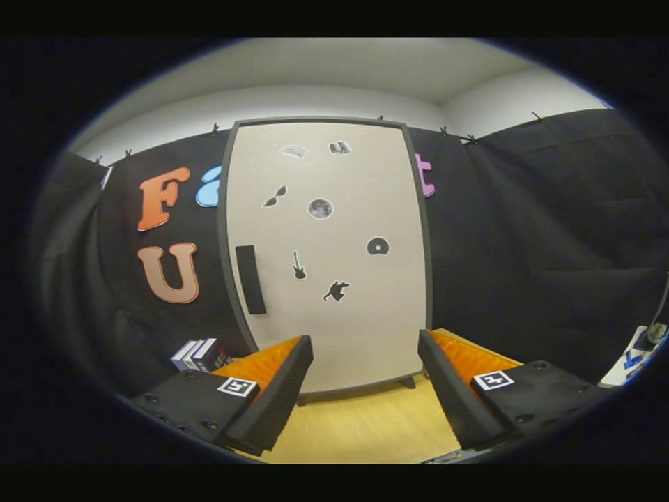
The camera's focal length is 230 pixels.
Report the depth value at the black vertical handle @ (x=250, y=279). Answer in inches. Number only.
15.1
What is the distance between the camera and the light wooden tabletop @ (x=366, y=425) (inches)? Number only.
15.4
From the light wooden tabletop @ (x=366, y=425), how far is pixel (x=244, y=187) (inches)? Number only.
25.9
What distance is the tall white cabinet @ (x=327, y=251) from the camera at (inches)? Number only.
16.4
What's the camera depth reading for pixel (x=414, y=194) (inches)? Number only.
17.6
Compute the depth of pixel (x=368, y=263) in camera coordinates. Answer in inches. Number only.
17.0
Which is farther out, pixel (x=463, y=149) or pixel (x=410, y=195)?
pixel (x=463, y=149)
